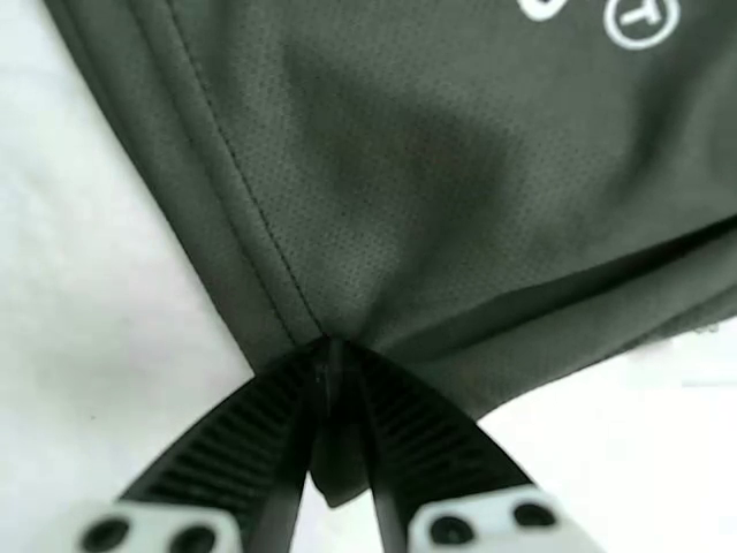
Estimate how far from the lens the surface at (142, 301) is.
A: 12.0cm
B: 5.9cm
A: 12.0cm
Can you tell me which is farther away, the surface at (504, 384) or the surface at (219, 470)?
A: the surface at (504, 384)
B: the surface at (219, 470)
A: the surface at (504, 384)
Compute the depth of the surface at (385, 269) in camera coordinates.
A: 5.5cm
B: 11.6cm
B: 11.6cm
How far off is the surface at (35, 161) from whoever took this picture?
A: 3.2cm
B: 11.1cm
C: 1.7cm
D: 6.0cm
B: 11.1cm
